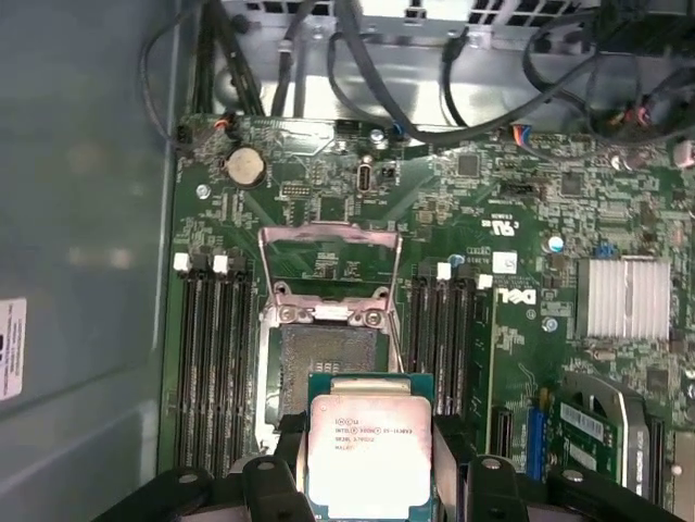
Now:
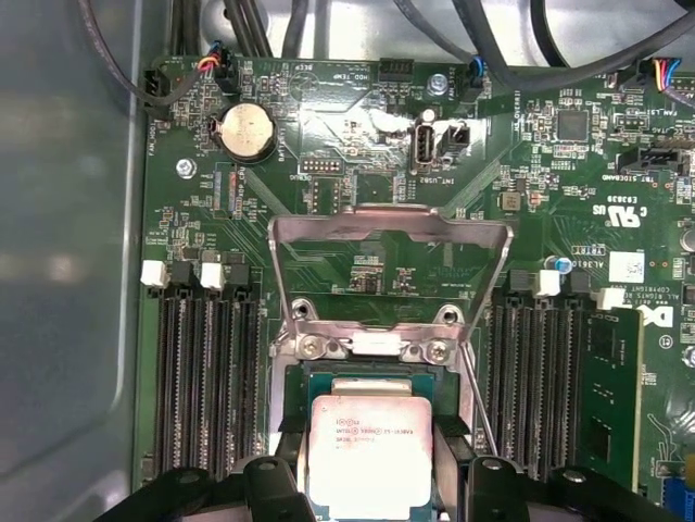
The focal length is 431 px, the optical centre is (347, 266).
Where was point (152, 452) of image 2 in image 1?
[176, 388]
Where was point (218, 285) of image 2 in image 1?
[225, 271]
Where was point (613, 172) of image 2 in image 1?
[495, 198]
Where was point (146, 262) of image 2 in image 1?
[177, 254]
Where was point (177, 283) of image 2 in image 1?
[197, 269]
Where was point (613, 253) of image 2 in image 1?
[495, 253]
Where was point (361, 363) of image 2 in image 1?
[321, 326]
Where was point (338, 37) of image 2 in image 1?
[311, 100]
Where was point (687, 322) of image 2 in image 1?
[545, 301]
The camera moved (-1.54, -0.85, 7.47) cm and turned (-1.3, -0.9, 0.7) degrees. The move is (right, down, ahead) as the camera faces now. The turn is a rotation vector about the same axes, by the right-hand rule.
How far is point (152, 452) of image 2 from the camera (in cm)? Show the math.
Same point in image 1: (176, 388)
Lens distortion: small
With the camera's turn undone = (176, 388) rotated by (1.3, 0.9, -0.7) degrees = (186, 379)
Parallax in y = 379 - 452 = -73 px
Pixels from centre = 379 - 266 = 113 px
Depth = (focal length · move down - pixels from centre · move ahead) / parallax = (431 · (-0.85) - 113 · 7.47) / (-73) = (-366.35 - 844.11) / (-73) = -1210.46 / (-73) = 16.6 cm
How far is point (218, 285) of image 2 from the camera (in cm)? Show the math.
Same point in image 1: (225, 271)
Lens distortion: small
With the camera's turn undone = (225, 271) rotated by (1.3, 0.9, -0.7) degrees = (232, 263)
Parallax in y = 263 - 285 = -22 px
Pixels from centre = 263 - 266 = -3 px
Depth = (focal length · move down - pixels from centre · move ahead) / parallax = (431 · (-0.85) - (-3) · 7.47) / (-22) = (-366.35 - (-22.41)) / (-22) = -343.94 / (-22) = 15.6 cm
